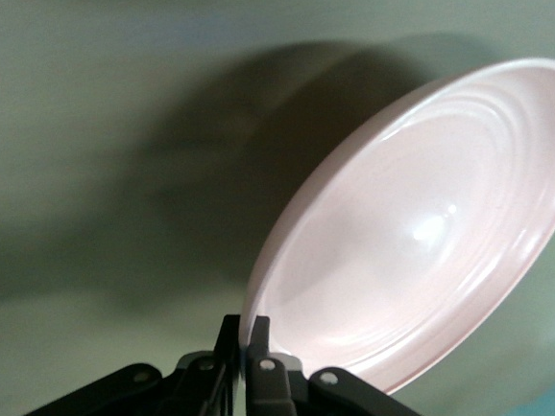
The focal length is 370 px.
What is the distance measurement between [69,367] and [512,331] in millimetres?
532

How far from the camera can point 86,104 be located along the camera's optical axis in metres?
0.137

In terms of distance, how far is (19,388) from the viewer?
21.1 cm

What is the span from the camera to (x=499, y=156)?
0.191 meters

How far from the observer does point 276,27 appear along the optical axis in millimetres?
148

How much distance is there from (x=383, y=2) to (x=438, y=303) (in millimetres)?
177

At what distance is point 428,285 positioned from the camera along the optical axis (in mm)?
227

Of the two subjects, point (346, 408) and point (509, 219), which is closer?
point (346, 408)

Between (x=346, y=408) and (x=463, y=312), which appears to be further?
(x=463, y=312)

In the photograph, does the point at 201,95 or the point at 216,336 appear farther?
the point at 216,336

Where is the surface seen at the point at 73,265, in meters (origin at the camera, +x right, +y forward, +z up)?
(-0.099, 0.176, -0.028)

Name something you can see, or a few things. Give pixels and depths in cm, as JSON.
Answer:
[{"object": "pink plate", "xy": [429, 223], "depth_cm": 20.1}]

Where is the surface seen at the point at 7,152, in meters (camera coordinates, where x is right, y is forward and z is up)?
(-0.101, 0.136, 0.021)

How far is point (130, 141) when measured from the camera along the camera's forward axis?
152mm

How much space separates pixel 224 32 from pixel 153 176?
68mm

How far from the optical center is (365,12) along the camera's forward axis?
158 mm

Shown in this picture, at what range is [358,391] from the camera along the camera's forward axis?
0.106m

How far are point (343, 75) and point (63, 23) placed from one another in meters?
0.113
